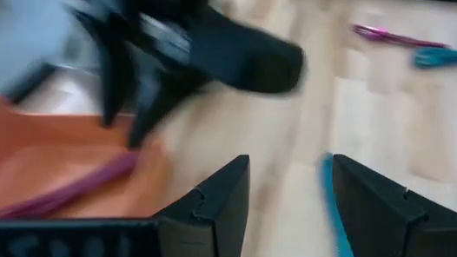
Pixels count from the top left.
Input: How far apart are the jaw tips and the orange bin at (46, 148)? In cm, please.
Output: 33.7 centimeters
